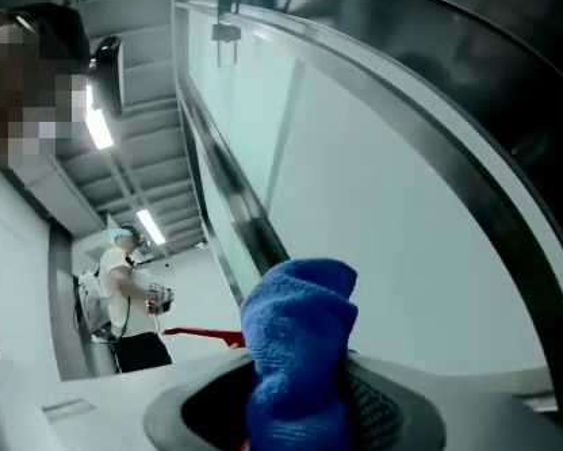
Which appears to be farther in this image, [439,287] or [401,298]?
[401,298]

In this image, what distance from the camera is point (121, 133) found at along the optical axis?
2269mm

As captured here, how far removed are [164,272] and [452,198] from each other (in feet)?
17.18

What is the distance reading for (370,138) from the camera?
0.29m

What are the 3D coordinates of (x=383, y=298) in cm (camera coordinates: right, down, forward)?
(19.9, 14.0, 35.1)

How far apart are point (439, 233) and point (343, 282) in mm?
210

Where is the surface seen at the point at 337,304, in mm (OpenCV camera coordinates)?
(28, 39, 94)

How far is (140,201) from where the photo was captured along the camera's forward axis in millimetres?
3225

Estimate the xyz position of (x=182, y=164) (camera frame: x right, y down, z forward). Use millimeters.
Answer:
(-1628, -1020, 3190)

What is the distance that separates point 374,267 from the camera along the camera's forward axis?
0.35 metres

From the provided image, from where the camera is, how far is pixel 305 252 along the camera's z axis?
0.59 metres

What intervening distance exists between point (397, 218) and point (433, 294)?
131 millimetres

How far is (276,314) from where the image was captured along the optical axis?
90mm

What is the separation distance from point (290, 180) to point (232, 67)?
1.765 feet

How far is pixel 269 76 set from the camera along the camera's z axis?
0.48 m

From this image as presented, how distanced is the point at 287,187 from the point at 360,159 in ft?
0.93

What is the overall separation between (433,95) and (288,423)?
0.26m

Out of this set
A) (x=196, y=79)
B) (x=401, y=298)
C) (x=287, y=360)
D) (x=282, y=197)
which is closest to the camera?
(x=287, y=360)

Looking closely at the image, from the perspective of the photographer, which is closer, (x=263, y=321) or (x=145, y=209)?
(x=263, y=321)

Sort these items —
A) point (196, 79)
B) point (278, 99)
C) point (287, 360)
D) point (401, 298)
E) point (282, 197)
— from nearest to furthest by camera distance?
point (287, 360) < point (401, 298) < point (278, 99) < point (282, 197) < point (196, 79)

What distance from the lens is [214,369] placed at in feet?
0.23

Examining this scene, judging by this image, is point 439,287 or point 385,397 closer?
point 385,397

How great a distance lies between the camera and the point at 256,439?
0.197 ft
